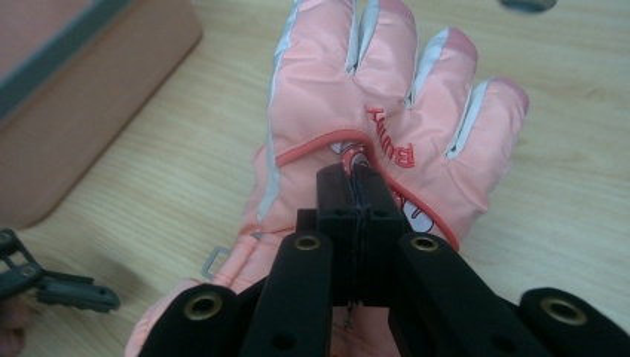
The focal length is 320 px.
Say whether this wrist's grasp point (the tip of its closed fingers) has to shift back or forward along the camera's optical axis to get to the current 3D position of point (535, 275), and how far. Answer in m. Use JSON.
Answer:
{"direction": "forward", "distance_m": 0.069}

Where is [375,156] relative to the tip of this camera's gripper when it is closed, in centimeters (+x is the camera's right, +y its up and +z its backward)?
(1.3, 1.4, -0.1)

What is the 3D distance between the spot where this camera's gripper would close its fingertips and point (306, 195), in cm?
1.2

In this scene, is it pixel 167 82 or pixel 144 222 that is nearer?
pixel 144 222

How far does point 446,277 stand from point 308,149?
61mm

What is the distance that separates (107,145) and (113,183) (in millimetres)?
38

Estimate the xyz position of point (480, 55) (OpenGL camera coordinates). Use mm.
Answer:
(139, 102, -268)

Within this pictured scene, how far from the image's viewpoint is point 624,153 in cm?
21.0

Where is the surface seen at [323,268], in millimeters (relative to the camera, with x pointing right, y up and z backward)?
(2, -18, -63)

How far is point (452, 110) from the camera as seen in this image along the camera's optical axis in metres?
0.123

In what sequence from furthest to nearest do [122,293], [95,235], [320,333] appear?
[95,235], [122,293], [320,333]

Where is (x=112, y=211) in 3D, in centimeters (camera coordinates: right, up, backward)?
(-15.0, -2.5, -23.9)

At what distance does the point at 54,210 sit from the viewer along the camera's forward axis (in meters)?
0.246

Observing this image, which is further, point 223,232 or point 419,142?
point 223,232

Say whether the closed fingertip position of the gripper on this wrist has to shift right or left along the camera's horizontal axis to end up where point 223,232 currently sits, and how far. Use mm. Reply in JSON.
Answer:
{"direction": "left", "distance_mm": 71}

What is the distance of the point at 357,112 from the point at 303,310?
0.076 meters

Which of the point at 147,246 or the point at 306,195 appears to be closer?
the point at 306,195

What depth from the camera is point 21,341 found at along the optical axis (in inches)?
7.79

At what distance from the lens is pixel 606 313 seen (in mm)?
169

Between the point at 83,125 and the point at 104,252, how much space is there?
97 millimetres

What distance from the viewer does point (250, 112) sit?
0.885 ft

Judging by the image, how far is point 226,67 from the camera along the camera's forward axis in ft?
0.984

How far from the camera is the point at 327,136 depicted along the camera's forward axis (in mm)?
107

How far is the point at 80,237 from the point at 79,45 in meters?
0.134

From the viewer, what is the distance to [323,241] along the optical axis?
0.234 feet

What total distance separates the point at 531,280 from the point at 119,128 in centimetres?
31.8

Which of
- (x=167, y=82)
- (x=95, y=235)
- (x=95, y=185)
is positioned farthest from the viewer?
(x=167, y=82)
